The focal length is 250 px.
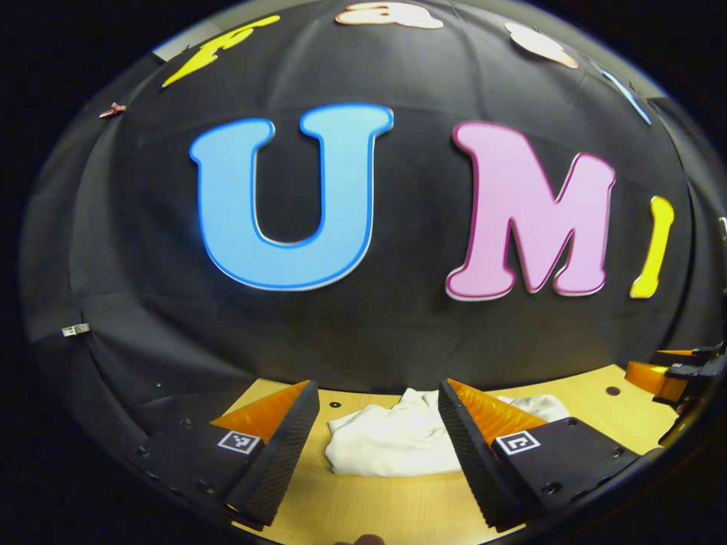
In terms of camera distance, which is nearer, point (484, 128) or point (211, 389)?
point (484, 128)

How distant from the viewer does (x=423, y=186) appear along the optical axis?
0.978 ft

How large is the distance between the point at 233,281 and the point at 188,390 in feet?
1.362

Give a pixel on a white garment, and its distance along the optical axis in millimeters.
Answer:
(388, 443), 328 millimeters

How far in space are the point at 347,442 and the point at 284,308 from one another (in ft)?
0.956

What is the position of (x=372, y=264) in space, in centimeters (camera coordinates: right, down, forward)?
(1.2, -1.3, 34.0)

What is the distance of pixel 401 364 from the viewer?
42.7 centimetres

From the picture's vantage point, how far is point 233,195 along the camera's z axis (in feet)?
1.051

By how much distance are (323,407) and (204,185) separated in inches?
21.78

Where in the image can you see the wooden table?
[381,508]

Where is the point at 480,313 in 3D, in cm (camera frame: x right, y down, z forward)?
(18.9, 7.5, 35.5)

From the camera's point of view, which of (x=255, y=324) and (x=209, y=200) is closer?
(x=209, y=200)

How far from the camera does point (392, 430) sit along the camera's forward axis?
365mm

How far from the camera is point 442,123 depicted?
269 millimetres

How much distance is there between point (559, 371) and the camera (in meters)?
0.408

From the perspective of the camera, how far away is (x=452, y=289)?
0.339m

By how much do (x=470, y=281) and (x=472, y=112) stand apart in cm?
29.6

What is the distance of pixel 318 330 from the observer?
0.404 m

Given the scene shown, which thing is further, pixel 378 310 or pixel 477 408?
pixel 378 310
